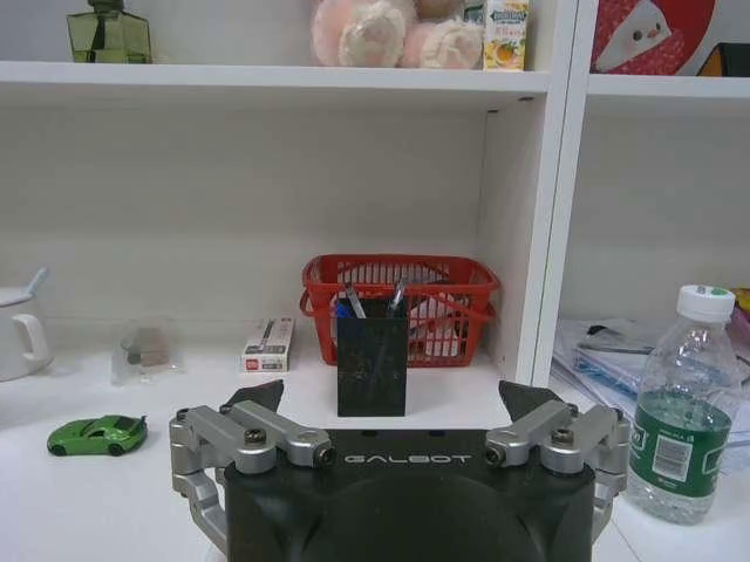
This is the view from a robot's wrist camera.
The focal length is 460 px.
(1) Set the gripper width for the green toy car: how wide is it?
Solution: 30 millimetres, roughly.
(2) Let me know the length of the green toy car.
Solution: I make the green toy car about 83 millimetres.
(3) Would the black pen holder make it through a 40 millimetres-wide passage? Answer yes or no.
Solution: No
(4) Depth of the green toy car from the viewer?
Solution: I'd estimate 408 millimetres.
